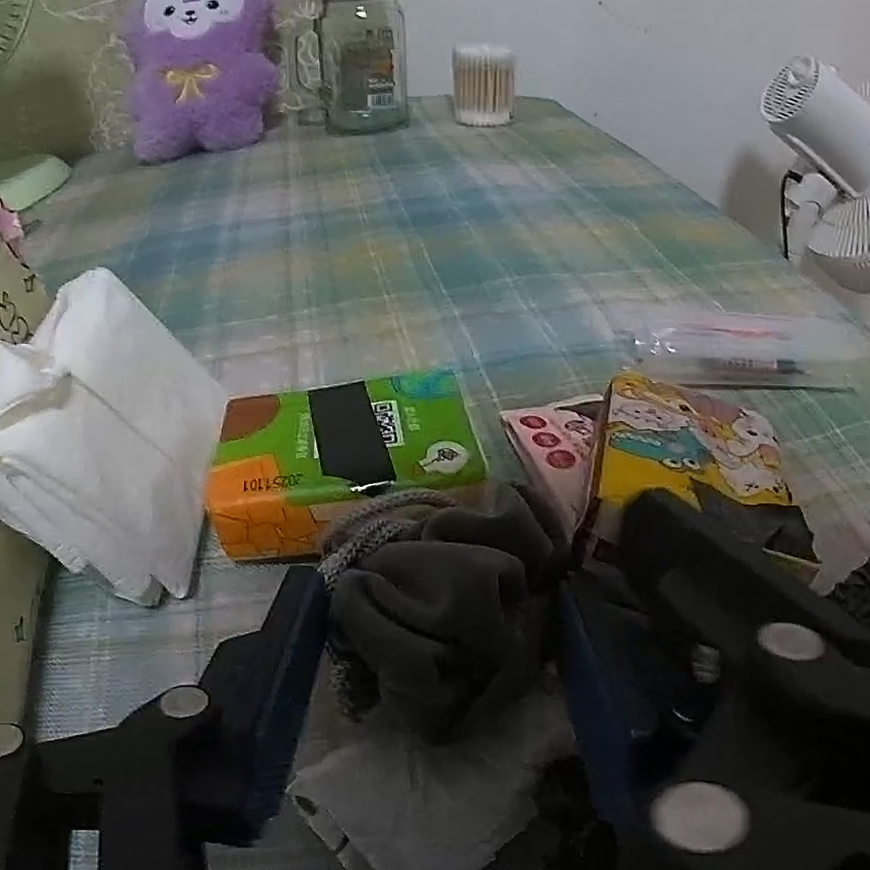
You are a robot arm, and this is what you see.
<question>Suppose the arm on whichever side of the frame is closer handles the purple plush toy. Is that the left-side arm? Return JSON.</question>
<answer>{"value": "yes"}</answer>
<question>Would placing the dark grey cloth seen at (445,613) require more free space than placing the purple plush toy? Return JSON.</question>
<answer>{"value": "no"}</answer>
